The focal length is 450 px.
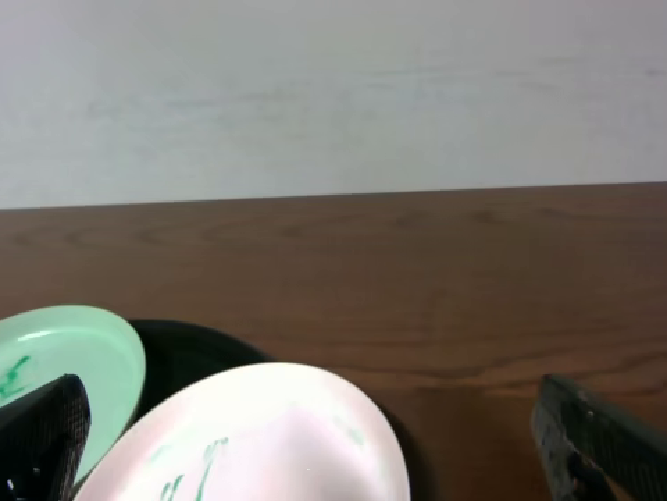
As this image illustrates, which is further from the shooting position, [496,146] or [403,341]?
[496,146]

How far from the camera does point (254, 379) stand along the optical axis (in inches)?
11.54

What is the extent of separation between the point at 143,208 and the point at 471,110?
1.679 feet

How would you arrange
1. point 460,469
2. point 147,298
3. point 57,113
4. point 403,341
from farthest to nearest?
point 57,113
point 147,298
point 403,341
point 460,469

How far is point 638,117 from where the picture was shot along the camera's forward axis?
0.55 m

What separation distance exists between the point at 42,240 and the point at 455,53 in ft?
2.12

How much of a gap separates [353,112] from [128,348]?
40.0cm

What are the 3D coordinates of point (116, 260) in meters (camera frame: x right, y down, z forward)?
(-0.288, 0.014, 0.576)

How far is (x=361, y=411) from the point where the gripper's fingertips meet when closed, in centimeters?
18.1

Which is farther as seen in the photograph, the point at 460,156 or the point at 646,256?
the point at 460,156

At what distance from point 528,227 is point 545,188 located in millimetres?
119

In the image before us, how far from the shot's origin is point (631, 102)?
1.783 feet

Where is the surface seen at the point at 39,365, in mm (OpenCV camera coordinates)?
(-238, 93, 347)

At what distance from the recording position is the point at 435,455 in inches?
11.14

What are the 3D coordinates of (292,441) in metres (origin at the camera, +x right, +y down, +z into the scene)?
(-0.025, 0.114, 0.268)

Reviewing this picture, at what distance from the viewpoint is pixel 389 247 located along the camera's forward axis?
1.734 feet

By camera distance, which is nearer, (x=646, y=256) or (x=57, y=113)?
(x=646, y=256)

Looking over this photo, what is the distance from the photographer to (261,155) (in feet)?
2.06

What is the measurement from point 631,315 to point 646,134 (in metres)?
0.29

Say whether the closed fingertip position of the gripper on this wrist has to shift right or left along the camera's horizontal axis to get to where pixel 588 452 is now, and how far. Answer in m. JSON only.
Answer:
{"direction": "right", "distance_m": 0.051}

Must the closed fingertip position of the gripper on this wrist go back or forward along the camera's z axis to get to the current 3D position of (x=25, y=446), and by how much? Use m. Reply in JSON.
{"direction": "back", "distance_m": 0.022}

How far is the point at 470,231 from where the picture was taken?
0.54 m

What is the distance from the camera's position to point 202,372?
355mm

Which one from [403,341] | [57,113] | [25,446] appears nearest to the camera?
[25,446]

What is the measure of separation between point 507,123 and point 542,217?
0.408ft

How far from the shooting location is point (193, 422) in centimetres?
28.2

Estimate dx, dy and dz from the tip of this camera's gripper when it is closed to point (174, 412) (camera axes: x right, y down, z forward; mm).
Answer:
(-96, 69, 188)
